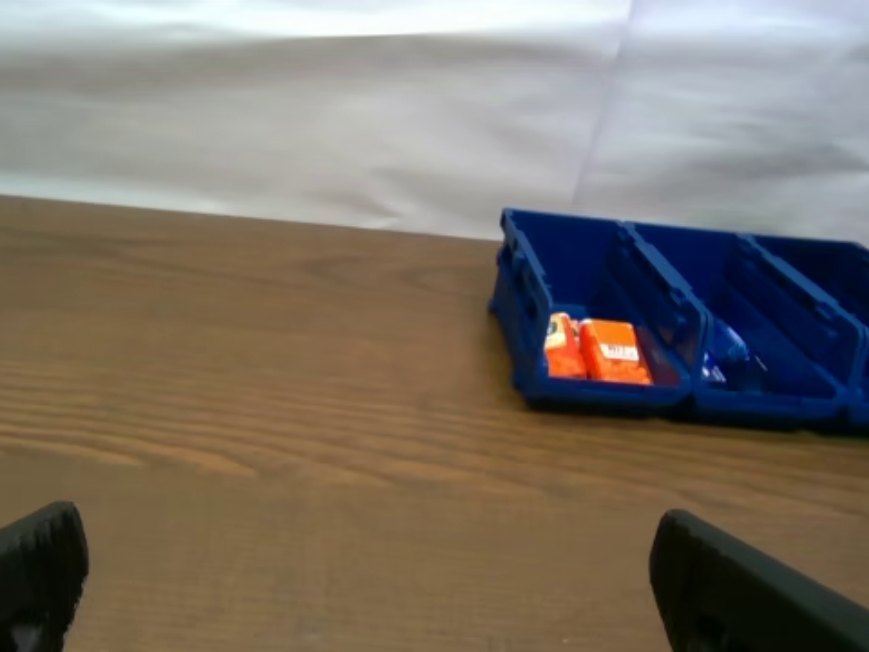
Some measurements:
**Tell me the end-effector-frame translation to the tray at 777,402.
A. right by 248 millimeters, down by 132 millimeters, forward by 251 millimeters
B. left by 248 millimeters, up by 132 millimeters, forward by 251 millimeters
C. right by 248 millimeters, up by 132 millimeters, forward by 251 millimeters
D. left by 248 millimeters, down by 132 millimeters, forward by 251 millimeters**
A

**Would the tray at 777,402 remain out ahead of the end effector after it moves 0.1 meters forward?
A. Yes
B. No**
A

